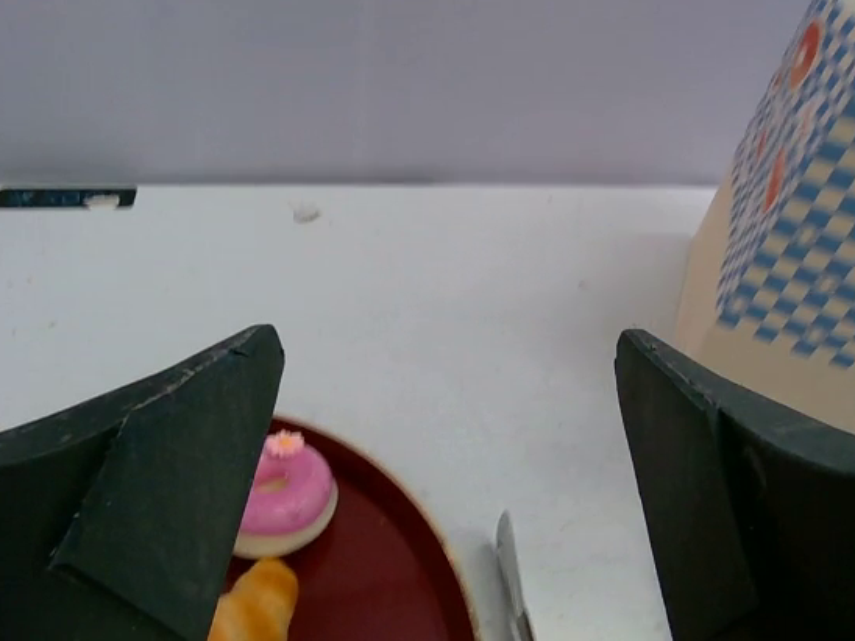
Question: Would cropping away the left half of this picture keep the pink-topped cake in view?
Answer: no

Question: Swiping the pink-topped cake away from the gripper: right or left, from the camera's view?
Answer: left

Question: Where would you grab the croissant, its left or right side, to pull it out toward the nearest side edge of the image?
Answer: left

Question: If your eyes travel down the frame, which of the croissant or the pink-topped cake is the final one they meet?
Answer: the croissant

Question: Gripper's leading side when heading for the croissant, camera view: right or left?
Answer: left

